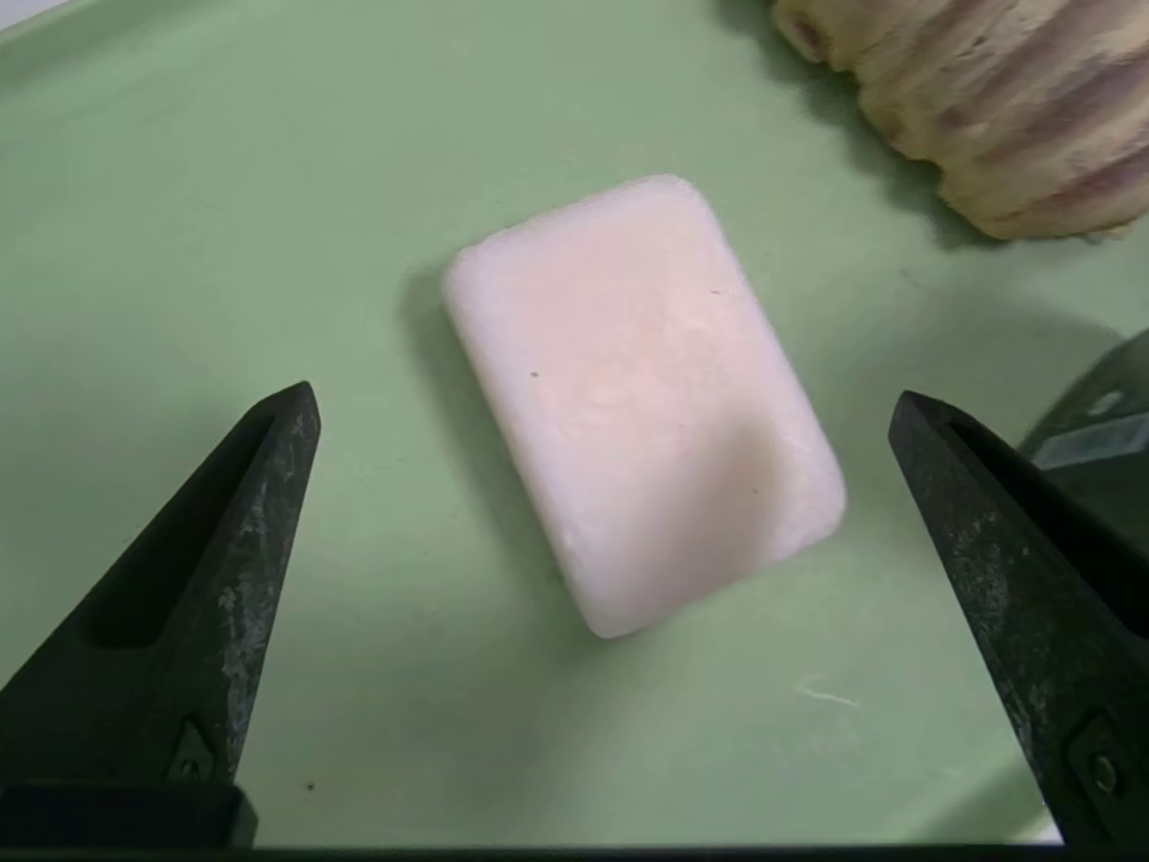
(1) An arrow in the image starts at the white soap bar located at [674, 459] and ends at the ridged tan roll located at [1047, 93]. Ignoring vertical movement, which way does it point, right or left?
[A] left
[B] right
Solution: B
(2) Someone named the side of the ridged tan roll located at [1047, 93] that the white soap bar located at [674, 459] is on and got it wrong. Which side did they name, right or left?
[A] right
[B] left
Solution: A
(3) If the gripper ignored the item closer to the image's top edge, which of the ridged tan roll located at [1047, 93] or the white soap bar located at [674, 459] would it pick?
[A] the white soap bar
[B] the ridged tan roll
Solution: A
